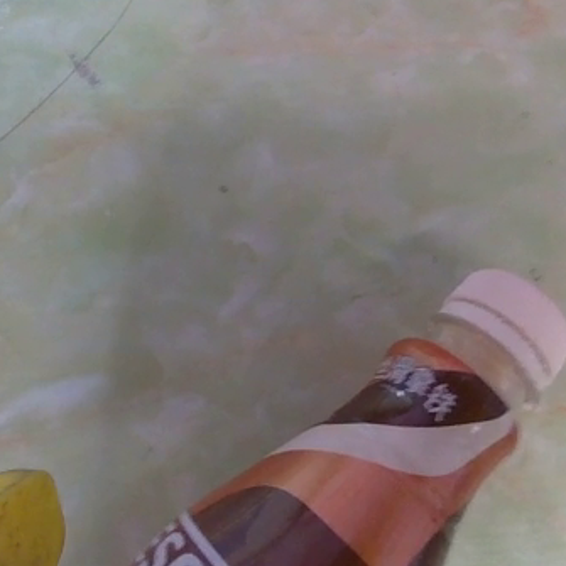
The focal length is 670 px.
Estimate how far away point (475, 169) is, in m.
0.193
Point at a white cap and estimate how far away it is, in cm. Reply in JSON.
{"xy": [495, 301], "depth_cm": 15.6}
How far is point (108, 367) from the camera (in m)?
0.168
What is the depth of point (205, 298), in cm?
17.4
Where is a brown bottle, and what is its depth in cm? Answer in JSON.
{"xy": [308, 561], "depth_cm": 11.8}
